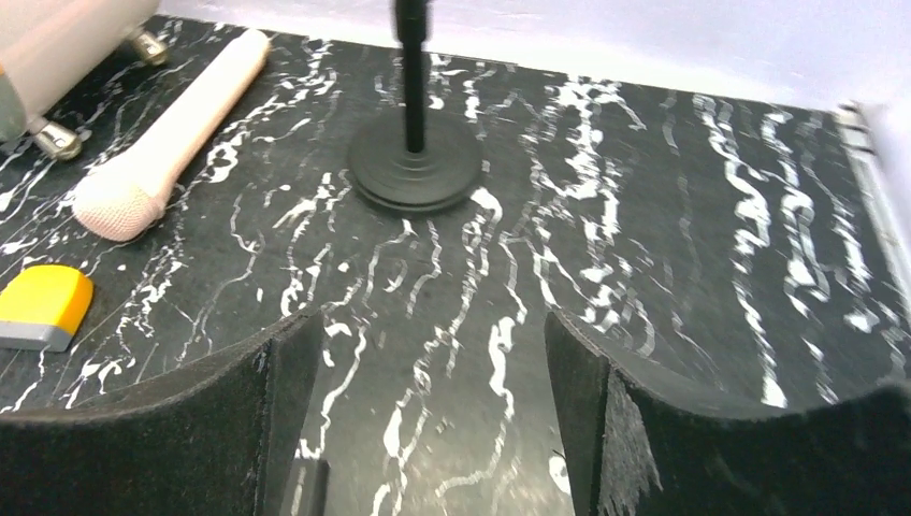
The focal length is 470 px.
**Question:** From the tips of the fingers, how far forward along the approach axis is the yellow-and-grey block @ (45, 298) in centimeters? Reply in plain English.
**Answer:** About 8.8 cm, forward only.

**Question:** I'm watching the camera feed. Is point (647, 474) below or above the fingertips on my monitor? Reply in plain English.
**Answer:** In the picture, point (647, 474) is below the fingertips.

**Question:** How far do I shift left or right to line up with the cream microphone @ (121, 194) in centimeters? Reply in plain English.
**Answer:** 21.4 cm to the left.

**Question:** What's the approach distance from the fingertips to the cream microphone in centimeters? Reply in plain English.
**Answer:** About 15.4 cm.

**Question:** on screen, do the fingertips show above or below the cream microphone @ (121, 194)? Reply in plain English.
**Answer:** The fingertips appear below the cream microphone @ (121, 194) in the image.

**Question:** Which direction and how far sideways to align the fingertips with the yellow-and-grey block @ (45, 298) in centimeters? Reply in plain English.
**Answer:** Should be 24.7 cm to the left.

